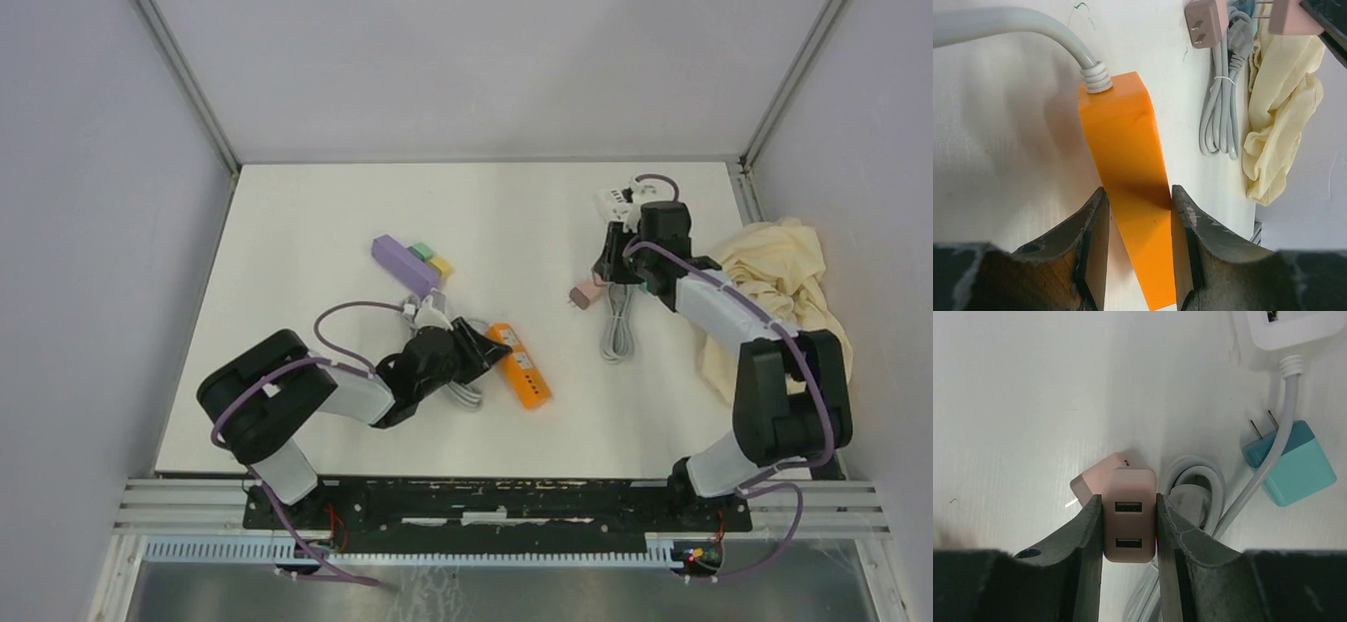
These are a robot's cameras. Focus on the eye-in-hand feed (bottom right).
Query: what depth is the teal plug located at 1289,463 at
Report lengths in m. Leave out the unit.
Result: 0.177
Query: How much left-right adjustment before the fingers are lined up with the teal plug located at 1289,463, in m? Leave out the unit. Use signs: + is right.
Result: 0.101
